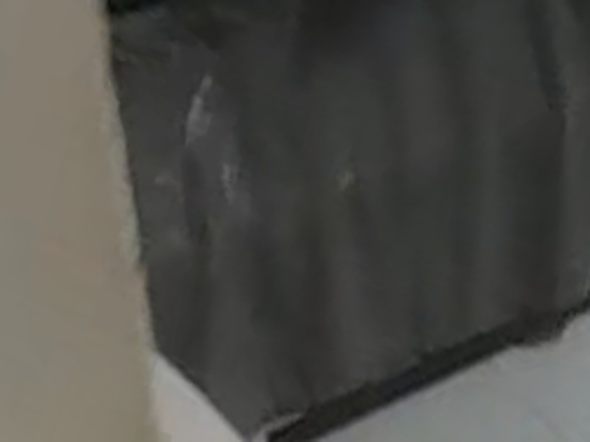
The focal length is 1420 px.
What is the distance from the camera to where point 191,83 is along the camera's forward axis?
58.01 inches

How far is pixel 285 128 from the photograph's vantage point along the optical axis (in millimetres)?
1589

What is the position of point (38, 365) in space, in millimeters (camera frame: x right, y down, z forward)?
(-90, 51, 510)

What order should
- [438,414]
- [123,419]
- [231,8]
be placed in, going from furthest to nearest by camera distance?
1. [438,414]
2. [231,8]
3. [123,419]

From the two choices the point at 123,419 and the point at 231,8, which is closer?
the point at 123,419

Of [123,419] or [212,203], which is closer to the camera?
[123,419]

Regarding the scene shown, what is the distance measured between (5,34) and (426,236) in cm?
138.8

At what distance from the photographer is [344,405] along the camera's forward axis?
1.835 metres

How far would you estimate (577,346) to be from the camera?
79.01 inches

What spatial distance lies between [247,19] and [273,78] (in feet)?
0.291

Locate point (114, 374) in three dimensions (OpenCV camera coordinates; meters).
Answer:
(-0.066, 0.056, 0.530)

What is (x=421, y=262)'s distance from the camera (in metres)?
1.805

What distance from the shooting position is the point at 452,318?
187.6 centimetres

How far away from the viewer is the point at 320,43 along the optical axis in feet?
5.116

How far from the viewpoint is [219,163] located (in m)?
1.559

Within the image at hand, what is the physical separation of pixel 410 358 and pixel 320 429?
0.150 m

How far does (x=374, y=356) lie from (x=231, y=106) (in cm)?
45.7

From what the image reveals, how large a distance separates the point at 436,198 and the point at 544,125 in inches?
6.79

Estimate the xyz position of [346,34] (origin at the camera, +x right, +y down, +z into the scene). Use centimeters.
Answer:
(5.8, -20.9, 157.2)

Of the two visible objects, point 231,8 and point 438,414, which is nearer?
point 231,8

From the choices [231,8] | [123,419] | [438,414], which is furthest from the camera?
[438,414]

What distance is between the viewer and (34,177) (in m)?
0.462

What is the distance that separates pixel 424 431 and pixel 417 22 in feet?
1.858
